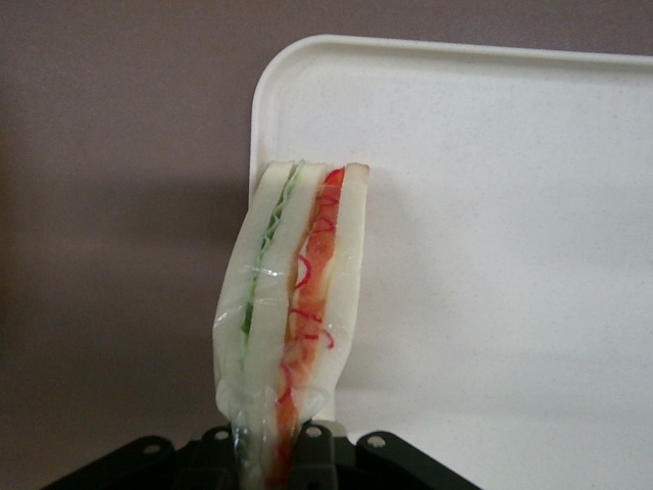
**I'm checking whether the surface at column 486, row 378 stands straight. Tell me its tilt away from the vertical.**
90 deg

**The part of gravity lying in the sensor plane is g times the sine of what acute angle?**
13 deg

